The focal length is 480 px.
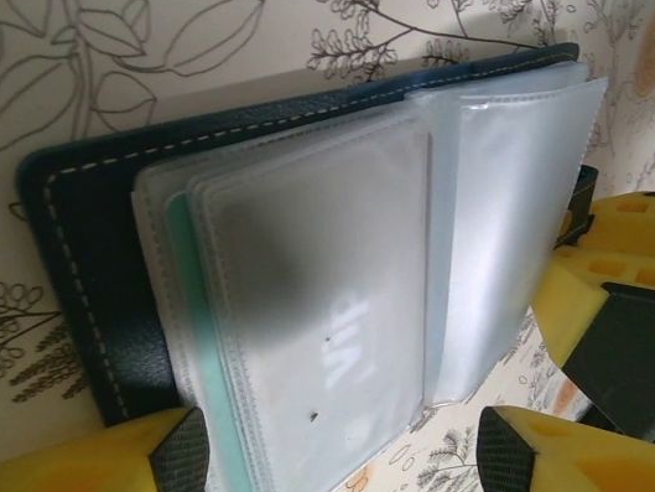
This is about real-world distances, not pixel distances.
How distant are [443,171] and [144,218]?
0.224 feet

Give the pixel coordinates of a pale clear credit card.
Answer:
(305, 314)

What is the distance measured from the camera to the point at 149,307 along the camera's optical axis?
0.080 metres

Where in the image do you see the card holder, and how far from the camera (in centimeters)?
(82, 263), 7.2 centimeters

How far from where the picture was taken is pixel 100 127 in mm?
72

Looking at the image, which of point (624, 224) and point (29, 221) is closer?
point (29, 221)

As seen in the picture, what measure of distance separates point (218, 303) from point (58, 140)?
0.035 metres

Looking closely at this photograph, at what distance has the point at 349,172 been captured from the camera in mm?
93

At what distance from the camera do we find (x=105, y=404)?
0.082 metres

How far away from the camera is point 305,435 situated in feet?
0.367

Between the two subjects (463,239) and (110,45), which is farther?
(463,239)

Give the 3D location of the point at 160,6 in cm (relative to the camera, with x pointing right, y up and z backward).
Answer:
(-2.5, 3.6, -7.2)

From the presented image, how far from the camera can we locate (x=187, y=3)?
7.4 centimetres

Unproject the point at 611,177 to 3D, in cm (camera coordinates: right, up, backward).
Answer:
(13.5, 3.2, -22.6)

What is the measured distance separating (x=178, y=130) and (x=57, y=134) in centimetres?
1.7

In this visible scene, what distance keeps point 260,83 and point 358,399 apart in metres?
0.079

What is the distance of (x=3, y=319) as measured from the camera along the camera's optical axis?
0.071 m

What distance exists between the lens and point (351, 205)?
96 mm

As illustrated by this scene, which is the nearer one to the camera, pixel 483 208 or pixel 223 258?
pixel 223 258
